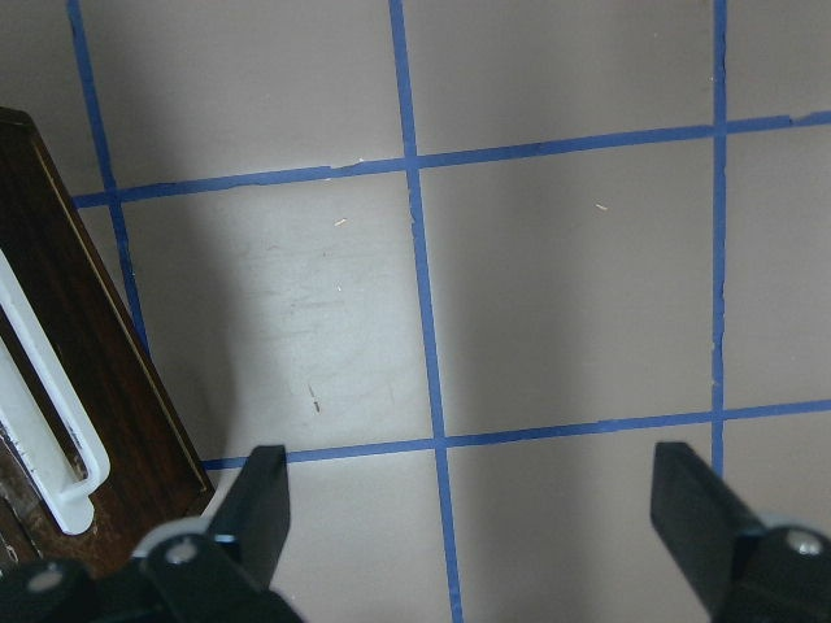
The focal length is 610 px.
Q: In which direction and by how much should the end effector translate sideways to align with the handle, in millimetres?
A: My estimate is 224 millimeters to the left.
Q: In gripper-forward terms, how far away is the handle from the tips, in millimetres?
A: About 168 millimeters.
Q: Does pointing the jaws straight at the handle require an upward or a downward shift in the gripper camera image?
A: Should be down.
